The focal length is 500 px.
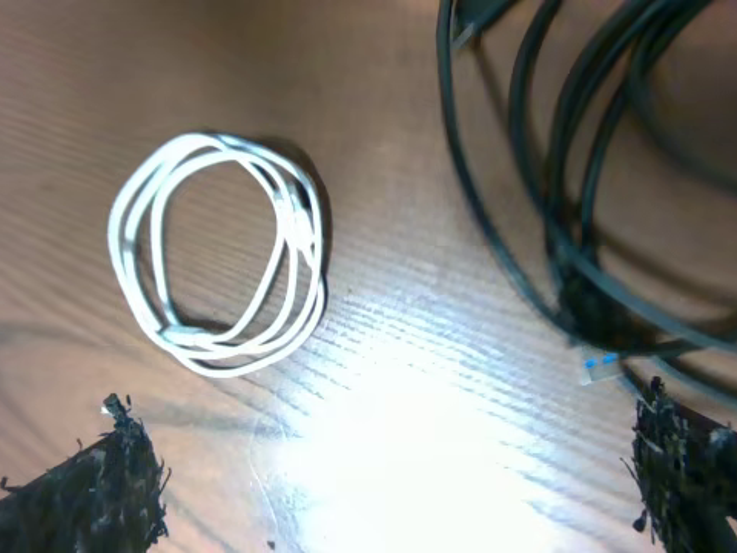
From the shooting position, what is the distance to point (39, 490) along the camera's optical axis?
69mm

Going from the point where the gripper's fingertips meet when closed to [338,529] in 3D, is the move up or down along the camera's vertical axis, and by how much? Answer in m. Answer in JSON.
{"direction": "down", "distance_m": 0.076}

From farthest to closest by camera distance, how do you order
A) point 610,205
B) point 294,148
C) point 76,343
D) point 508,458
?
point 76,343
point 294,148
point 508,458
point 610,205

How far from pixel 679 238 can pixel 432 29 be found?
0.114 m

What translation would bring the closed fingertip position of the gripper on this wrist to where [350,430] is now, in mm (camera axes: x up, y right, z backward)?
(-31, -10, -116)

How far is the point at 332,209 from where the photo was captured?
0.673 ft

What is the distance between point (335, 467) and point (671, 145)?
0.586 ft

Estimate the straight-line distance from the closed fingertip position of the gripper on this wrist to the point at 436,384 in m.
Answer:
0.104

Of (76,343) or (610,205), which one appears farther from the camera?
(76,343)

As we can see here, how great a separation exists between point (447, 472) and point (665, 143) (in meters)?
0.144

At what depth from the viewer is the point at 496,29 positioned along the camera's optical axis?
176 millimetres

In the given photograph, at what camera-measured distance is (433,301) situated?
19.4cm

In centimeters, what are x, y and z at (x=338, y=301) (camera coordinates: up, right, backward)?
(-1.0, -1.2, -20.8)

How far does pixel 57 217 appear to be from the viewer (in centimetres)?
26.1

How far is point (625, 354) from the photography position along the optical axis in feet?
0.546

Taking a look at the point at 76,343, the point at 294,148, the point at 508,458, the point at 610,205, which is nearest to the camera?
the point at 610,205

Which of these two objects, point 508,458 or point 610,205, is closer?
point 610,205

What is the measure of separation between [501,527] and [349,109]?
0.175 m

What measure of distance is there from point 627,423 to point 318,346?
12.1 cm

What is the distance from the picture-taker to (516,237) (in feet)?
0.591

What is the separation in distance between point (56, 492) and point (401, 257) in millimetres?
144

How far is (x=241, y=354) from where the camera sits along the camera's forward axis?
22.8 cm

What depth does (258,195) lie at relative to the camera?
0.712ft

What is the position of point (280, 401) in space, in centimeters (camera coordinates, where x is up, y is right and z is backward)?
(-5.6, -3.9, -22.3)

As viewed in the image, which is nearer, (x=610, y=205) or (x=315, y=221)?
(x=610, y=205)

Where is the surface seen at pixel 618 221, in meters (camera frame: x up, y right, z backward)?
(0.019, 0.085, -0.168)

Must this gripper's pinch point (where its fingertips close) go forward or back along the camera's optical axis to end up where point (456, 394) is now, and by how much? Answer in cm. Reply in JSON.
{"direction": "forward", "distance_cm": 9.9}
